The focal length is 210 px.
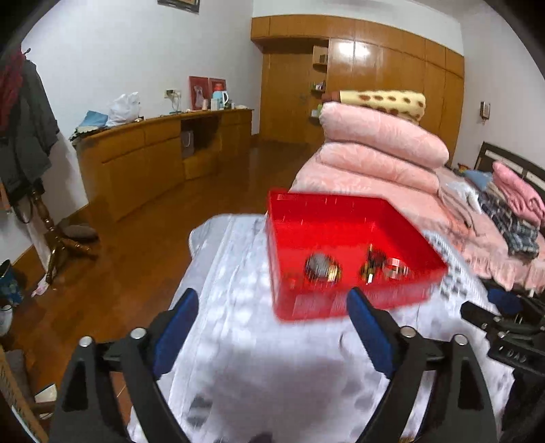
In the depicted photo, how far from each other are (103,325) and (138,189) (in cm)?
96.5

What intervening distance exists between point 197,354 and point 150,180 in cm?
150.3

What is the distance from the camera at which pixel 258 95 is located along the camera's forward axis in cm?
330.5

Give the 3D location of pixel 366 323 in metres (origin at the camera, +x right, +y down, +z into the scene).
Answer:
(0.043, 0.042, 0.083)

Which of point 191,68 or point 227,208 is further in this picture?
point 191,68

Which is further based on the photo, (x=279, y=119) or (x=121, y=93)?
(x=279, y=119)

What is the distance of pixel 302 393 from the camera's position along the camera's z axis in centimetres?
15.6

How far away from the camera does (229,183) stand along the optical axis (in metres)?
1.80

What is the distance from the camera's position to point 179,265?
3.191ft

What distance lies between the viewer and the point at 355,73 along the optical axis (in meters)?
2.26

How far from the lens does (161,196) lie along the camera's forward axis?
4.975 ft

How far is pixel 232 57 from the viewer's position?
223.6cm

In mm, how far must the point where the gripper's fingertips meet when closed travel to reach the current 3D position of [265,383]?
117

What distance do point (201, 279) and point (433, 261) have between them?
346 millimetres

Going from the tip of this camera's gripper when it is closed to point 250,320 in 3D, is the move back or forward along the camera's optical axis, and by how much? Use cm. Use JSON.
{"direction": "forward", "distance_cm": 9.7}

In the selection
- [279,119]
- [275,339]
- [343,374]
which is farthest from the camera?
[279,119]

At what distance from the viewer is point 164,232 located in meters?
1.17

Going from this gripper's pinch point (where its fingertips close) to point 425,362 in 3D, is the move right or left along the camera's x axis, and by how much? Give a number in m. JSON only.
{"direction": "right", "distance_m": 0.054}

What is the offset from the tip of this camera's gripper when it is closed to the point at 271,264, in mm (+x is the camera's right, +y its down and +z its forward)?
(-1, 8, 142)

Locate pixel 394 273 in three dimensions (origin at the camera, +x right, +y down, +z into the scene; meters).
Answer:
(0.194, 0.066, 0.290)

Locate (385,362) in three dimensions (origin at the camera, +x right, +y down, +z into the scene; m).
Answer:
(0.043, 0.050, 0.060)

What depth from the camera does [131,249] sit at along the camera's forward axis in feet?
3.36

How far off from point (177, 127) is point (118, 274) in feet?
3.94

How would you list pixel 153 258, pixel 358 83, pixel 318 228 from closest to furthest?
1. pixel 318 228
2. pixel 153 258
3. pixel 358 83

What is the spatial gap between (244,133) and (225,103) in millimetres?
547

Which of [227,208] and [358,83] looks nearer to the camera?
[227,208]

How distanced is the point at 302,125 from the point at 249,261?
368.7 centimetres
